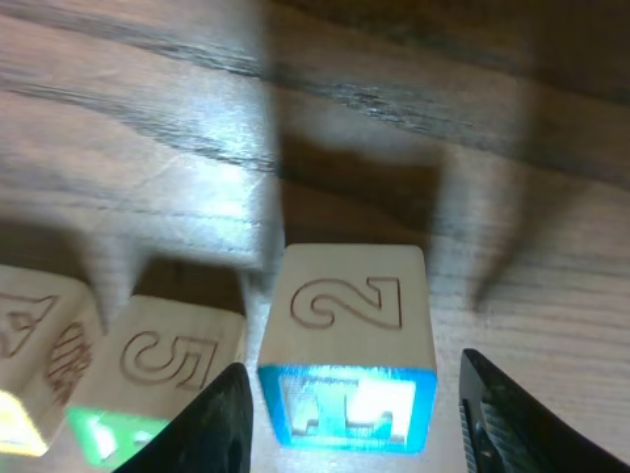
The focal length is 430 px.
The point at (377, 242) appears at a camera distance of 90 mm.
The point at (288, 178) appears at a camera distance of 82 mm.
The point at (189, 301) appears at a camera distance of 109 mm.
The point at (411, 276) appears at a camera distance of 82 mm.
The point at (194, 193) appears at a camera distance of 87 mm.
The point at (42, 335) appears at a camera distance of 95 mm.
